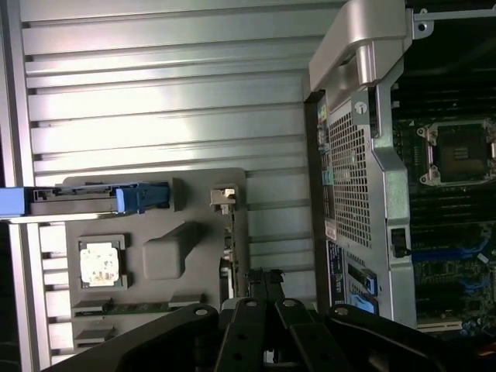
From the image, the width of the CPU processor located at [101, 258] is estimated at 49 millimeters.
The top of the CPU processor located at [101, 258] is 22 millimeters above the tabletop.
